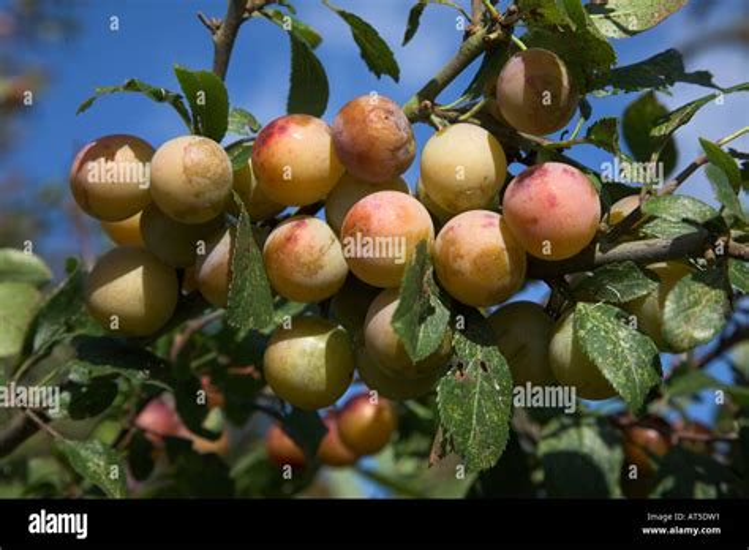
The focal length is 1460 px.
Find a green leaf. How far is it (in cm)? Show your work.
Position in the image: (476, 397)
Edges: (474, 313), (478, 470)
Apparent span = sqrt((478 - 474)^2 + (470 - 313)^2) = 157 px
True span: about 4.6 cm
Depth = focal length * true span / apparent span = 1460 * 4.6 / 157 = 42.8 cm
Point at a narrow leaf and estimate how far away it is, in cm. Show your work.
Position in the image: (421, 308)
Edges: (421, 242), (421, 359)
Apparent span = 359 - 242 = 117 px
True span: about 3.3 cm
Depth = focal length * true span / apparent span = 1460 * 3.3 / 117 = 41.2 cm
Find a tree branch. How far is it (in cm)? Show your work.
Position in the image: (628, 255)
Edges: (528, 269), (746, 247)
Apparent span = sqrt((746 - 528)^2 + (269 - 247)^2) = 219 px
True span: about 6.4 cm
Depth = focal length * true span / apparent span = 1460 * 6.4 / 219 = 42.7 cm
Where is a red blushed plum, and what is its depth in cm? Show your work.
Position in the image: (552, 210)
Edges: (517, 176), (587, 245)
Apparent span = sqrt((587 - 517)^2 + (245 - 176)^2) = 98 px
True span: about 2.8 cm
Depth = focal length * true span / apparent span = 1460 * 2.8 / 98 = 41.7 cm
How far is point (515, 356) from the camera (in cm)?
44.6
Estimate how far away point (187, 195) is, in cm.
44.6
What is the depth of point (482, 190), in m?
0.436
